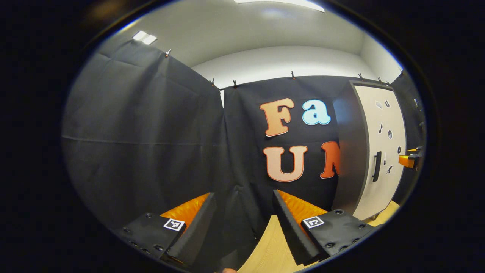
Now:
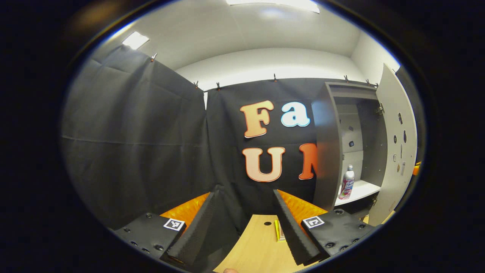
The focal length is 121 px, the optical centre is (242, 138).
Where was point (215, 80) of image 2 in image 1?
[231, 78]
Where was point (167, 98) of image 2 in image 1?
[184, 95]
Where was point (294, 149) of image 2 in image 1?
[317, 148]
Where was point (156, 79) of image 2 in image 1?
[172, 75]
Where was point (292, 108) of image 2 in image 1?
[313, 106]
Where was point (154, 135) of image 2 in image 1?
[171, 135]
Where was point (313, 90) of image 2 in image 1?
[332, 88]
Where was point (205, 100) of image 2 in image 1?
[222, 98]
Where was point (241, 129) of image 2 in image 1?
[262, 128]
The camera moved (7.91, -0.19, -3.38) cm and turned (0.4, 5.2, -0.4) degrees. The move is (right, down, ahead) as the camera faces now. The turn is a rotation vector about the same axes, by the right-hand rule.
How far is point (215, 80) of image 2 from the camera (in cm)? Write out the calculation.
Match in image 1: (231, 78)
Lens distortion: too large to triangulate
Estimated depth: about 121.5 cm
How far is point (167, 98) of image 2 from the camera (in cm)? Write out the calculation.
Match in image 1: (184, 95)
Lens distortion: too large to triangulate
Estimated depth: about 62.7 cm
